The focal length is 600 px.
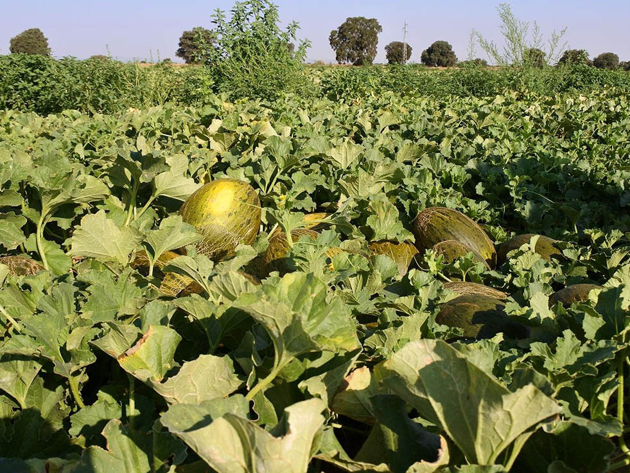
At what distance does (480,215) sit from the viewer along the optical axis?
4.08m

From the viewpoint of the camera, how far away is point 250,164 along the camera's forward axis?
4.57 metres

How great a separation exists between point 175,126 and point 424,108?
11.6 ft

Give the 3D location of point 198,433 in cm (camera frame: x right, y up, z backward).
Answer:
(-20, -35, -106)

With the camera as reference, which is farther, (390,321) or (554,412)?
(390,321)

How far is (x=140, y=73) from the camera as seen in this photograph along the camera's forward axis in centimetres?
1300

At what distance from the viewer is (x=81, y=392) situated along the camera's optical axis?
6.85 feet

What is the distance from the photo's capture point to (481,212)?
4.09 metres

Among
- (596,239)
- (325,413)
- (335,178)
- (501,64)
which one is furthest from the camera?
(501,64)

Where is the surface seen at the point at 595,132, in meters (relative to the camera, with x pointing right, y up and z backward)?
(3.00, 1.11, -6.34)

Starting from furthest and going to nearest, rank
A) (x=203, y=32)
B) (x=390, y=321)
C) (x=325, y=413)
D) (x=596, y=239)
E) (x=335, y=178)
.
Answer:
(x=203, y=32)
(x=335, y=178)
(x=596, y=239)
(x=390, y=321)
(x=325, y=413)

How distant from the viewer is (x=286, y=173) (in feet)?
14.5

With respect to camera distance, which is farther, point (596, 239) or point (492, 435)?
point (596, 239)

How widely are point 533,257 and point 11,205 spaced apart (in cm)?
259

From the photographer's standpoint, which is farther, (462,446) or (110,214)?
(110,214)

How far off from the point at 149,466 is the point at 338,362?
49cm

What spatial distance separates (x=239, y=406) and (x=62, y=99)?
14688mm

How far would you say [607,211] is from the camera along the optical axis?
13.6 feet

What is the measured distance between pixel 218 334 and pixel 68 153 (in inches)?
151

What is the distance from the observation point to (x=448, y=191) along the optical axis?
4.20 metres

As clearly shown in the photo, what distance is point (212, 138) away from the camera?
205 inches

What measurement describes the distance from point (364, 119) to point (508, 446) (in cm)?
525

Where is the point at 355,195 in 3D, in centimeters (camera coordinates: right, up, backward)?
(25, 26, -371)
